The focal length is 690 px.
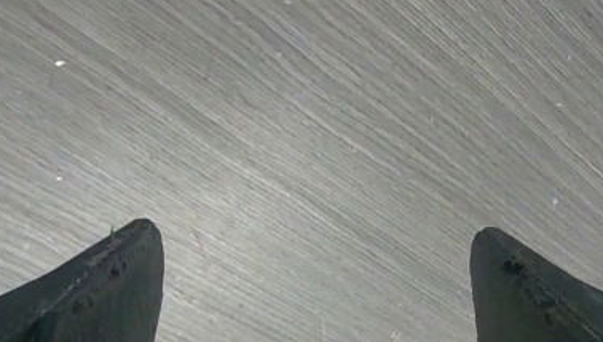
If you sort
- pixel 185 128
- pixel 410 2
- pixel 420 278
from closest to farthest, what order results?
1. pixel 185 128
2. pixel 410 2
3. pixel 420 278

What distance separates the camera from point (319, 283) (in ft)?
1.09

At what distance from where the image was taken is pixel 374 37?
31.0cm

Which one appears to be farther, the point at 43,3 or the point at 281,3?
the point at 281,3

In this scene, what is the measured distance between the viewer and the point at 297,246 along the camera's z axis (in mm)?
324

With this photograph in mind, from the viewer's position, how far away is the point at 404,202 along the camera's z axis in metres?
0.34

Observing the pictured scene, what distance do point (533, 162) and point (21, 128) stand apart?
24.9cm

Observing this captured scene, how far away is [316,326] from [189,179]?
10.1cm

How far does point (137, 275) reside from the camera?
0.429 ft

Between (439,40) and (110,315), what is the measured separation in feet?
0.80

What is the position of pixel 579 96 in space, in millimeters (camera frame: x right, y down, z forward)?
(148, -40, 361)

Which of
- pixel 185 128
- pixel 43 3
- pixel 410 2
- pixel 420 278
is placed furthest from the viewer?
pixel 420 278

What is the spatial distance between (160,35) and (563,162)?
0.22 m

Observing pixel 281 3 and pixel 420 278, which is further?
pixel 420 278

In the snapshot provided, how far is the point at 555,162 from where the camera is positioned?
1.202ft

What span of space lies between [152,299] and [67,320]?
0.05 m

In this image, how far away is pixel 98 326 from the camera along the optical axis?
108 millimetres

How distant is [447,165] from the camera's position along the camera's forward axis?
342 mm

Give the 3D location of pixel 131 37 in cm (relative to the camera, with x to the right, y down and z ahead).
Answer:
(-6.7, -5.3, 27.3)

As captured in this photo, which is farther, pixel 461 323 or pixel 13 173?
pixel 461 323

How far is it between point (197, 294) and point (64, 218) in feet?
0.22

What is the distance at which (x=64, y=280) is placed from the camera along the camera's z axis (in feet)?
0.35

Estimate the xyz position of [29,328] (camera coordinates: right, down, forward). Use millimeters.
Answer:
(-34, 20, 89)
